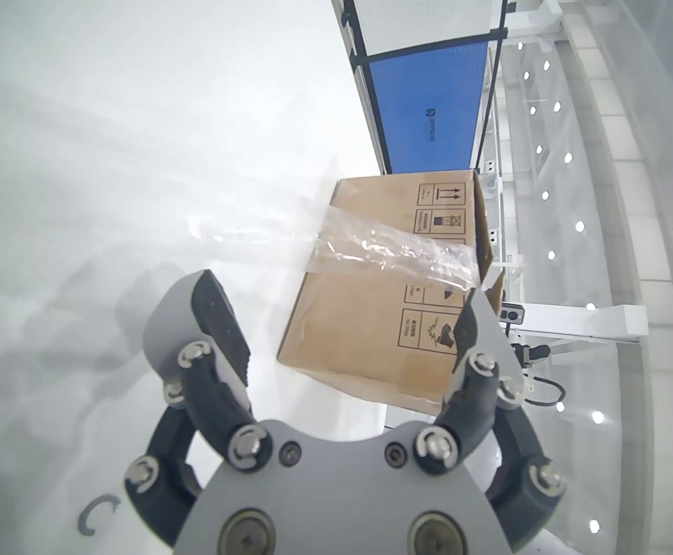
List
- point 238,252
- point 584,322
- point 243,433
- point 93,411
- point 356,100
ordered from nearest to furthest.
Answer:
1. point 243,433
2. point 93,411
3. point 238,252
4. point 356,100
5. point 584,322

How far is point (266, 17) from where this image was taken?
0.181 m

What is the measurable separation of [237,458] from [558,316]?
6.072 metres

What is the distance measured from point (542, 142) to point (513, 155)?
0.641 meters

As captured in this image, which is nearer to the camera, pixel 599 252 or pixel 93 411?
pixel 93 411

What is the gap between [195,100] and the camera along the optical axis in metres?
0.135

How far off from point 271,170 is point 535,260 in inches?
288.10

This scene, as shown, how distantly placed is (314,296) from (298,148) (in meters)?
0.143

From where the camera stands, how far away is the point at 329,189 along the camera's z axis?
312mm

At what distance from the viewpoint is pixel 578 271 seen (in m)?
4.832

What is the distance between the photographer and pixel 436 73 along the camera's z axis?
2.012 metres

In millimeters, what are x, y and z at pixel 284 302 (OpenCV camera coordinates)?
(-54, 23, 232)

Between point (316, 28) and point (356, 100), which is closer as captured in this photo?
point (316, 28)

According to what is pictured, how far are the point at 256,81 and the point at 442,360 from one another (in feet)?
0.813

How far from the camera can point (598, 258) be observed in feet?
14.649

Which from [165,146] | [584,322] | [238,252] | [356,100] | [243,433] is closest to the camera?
[243,433]

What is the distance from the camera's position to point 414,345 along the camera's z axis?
0.193 m

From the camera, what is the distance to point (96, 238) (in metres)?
0.099

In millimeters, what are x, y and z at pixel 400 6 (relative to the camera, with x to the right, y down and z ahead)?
(402, -1913, 1628)

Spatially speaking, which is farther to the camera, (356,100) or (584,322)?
(584,322)

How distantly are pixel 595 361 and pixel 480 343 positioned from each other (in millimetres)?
6691

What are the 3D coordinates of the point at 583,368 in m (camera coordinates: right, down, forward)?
(4.807, 1.808, 4.696)

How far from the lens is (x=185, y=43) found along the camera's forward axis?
0.412 feet
